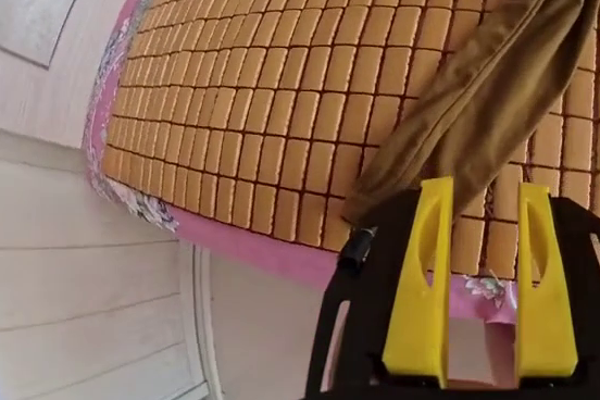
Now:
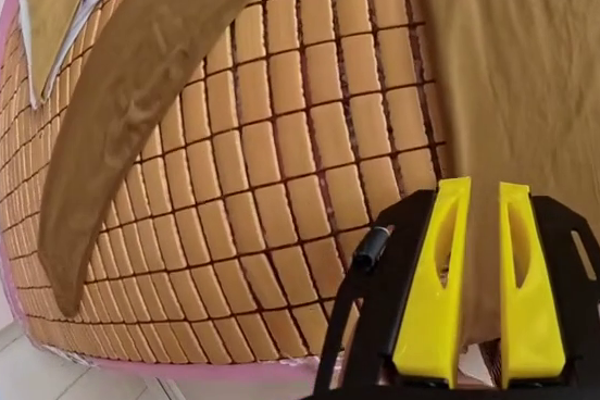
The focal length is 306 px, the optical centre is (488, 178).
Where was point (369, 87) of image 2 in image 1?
out of view
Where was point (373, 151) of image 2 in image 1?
out of view
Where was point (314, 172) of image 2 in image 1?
out of view
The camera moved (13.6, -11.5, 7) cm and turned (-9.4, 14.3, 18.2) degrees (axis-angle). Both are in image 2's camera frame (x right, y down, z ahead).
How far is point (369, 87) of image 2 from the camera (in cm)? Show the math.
In image 1: out of view, so can't triangulate
Estimated depth ≈ 20.9 cm
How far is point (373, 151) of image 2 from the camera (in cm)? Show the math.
In image 1: out of view, so can't triangulate
Estimated depth ≈ 21.3 cm
